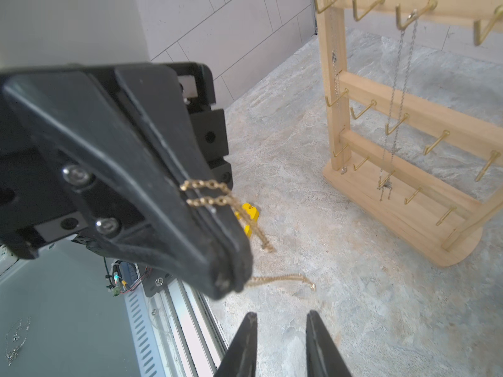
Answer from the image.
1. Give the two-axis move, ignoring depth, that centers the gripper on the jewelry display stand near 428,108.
Right by 14.4 centimetres and up by 7.0 centimetres.
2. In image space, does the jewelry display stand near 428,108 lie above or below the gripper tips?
Above.
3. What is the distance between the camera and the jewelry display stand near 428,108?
Around 20.8 centimetres.
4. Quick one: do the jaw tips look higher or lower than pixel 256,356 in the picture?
Higher.
